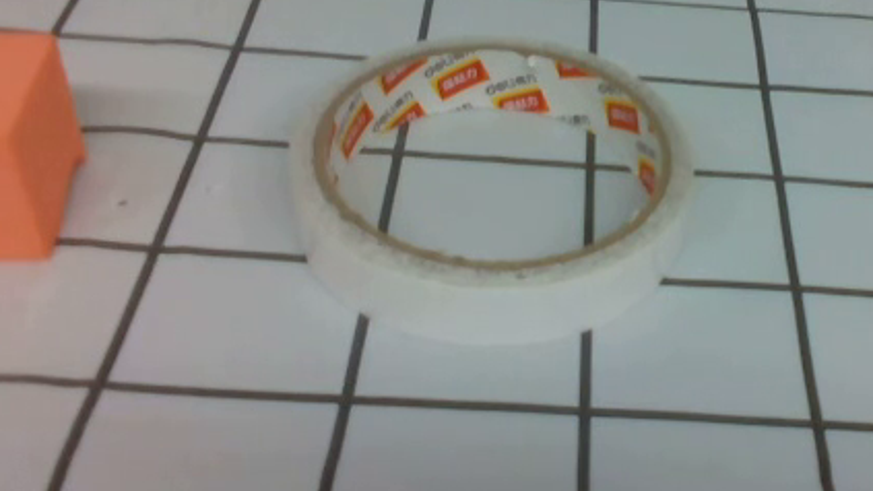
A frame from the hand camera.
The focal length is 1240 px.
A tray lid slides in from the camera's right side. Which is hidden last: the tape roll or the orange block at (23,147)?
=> The orange block
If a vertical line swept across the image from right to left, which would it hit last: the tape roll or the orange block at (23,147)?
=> The orange block
